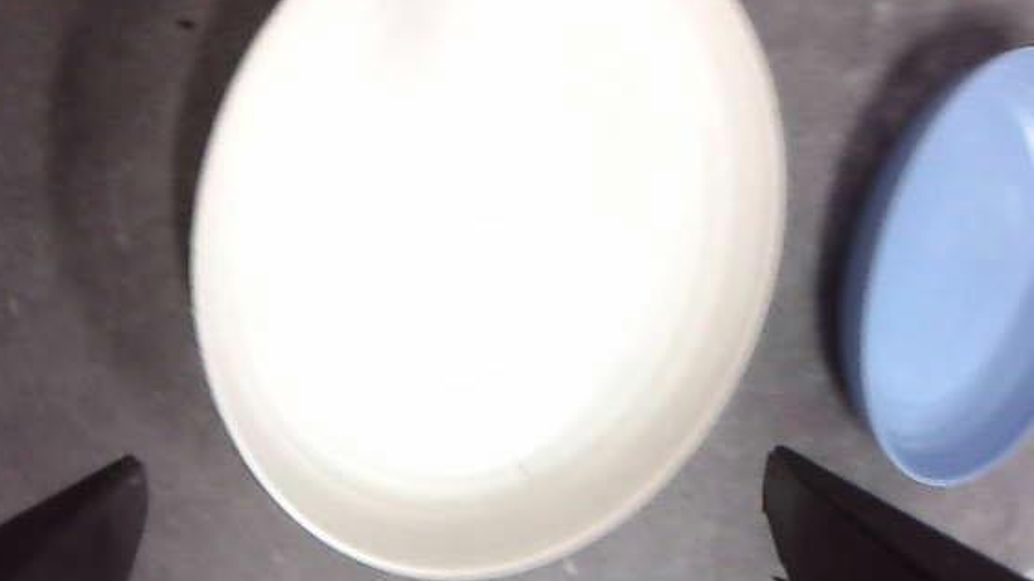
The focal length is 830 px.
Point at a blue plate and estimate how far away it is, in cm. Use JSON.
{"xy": [937, 315], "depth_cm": 38.8}
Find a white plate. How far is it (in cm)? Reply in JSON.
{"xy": [492, 199], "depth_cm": 26.2}
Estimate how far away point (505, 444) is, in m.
0.285
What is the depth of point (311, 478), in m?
0.243
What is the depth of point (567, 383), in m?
0.295
